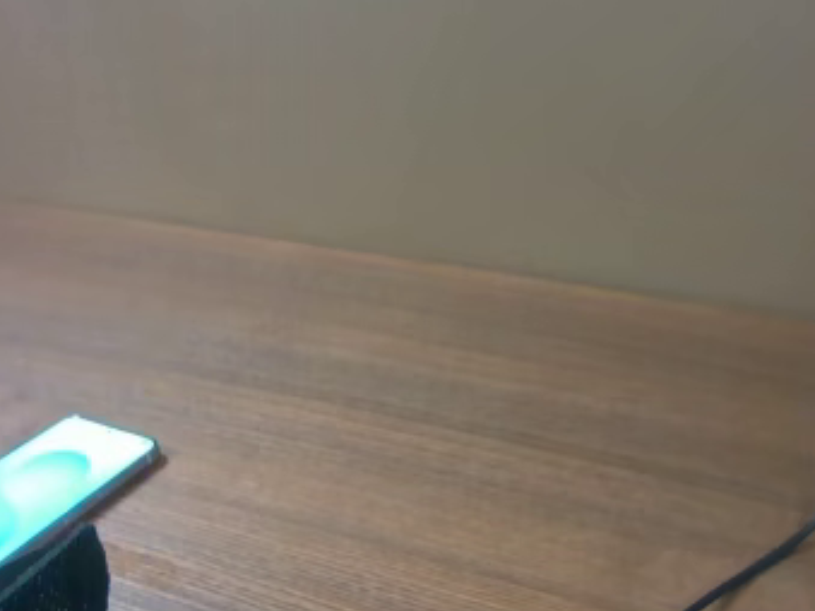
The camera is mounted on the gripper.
Relative to the gripper, the phone is on the left.
From the viewpoint of this photo, the phone is 14.5 inches away.
